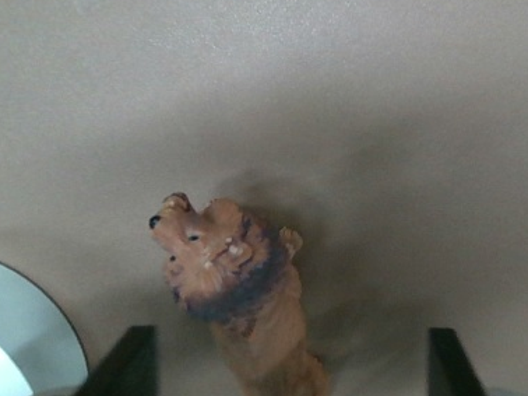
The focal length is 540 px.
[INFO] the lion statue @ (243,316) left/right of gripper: left
